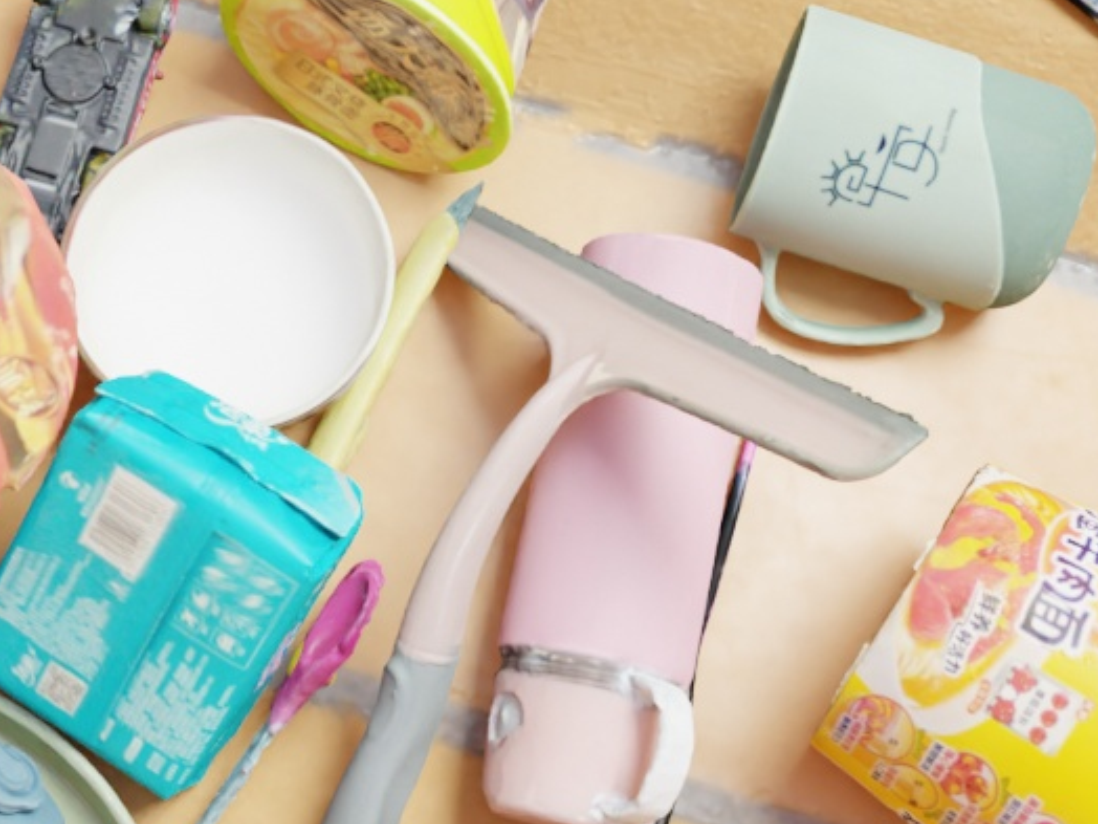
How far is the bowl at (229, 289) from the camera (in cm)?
67.2
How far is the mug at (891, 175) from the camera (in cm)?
67.8
